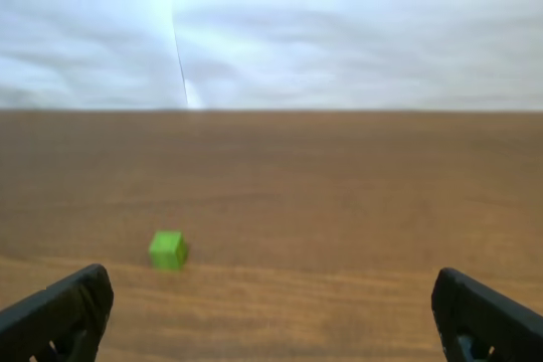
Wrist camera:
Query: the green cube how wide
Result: 38 mm
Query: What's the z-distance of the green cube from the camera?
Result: 323 mm
